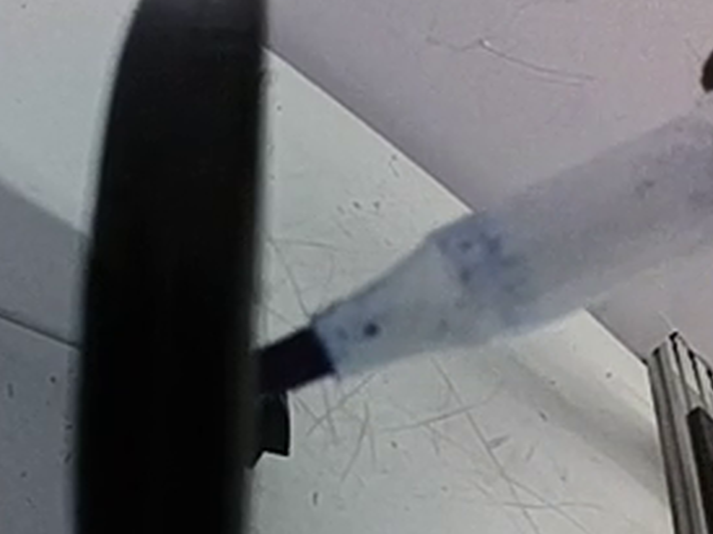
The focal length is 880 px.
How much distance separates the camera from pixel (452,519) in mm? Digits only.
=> 396
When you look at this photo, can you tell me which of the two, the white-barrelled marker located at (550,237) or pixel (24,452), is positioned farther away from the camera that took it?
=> pixel (24,452)
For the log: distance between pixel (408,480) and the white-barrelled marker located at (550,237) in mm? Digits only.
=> 358
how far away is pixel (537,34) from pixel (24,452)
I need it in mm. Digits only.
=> 571
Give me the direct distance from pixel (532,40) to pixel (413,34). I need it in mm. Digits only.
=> 100
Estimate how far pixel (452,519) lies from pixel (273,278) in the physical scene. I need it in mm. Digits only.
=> 150
